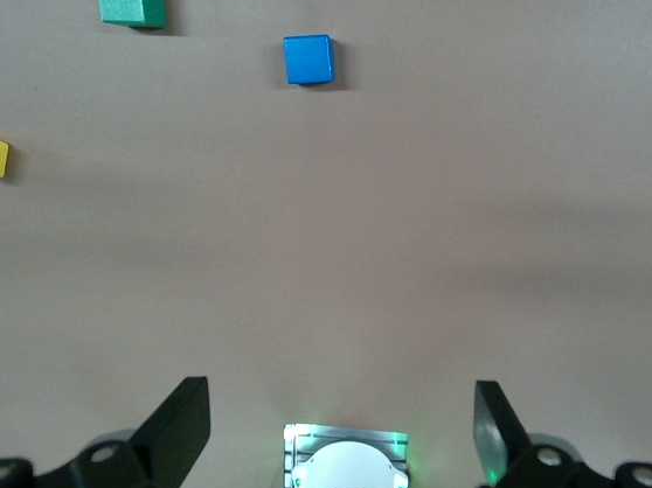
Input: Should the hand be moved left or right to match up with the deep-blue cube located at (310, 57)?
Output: Left.
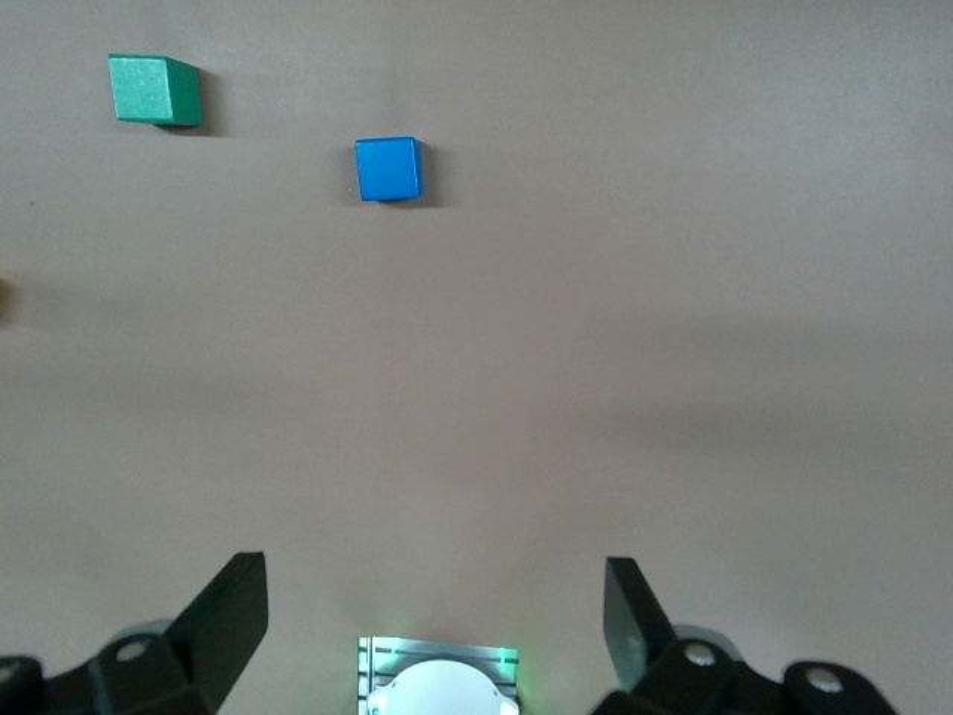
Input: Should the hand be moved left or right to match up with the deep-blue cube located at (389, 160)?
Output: Left.
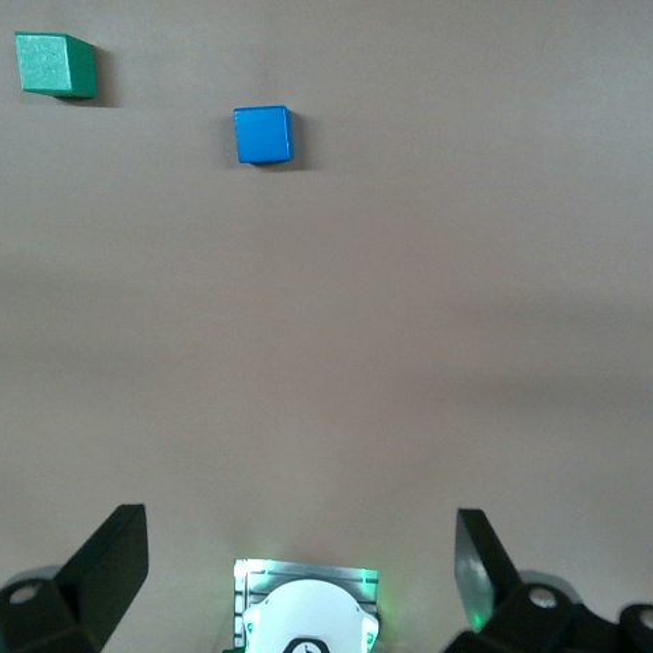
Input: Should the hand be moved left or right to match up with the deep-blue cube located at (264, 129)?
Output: Left.
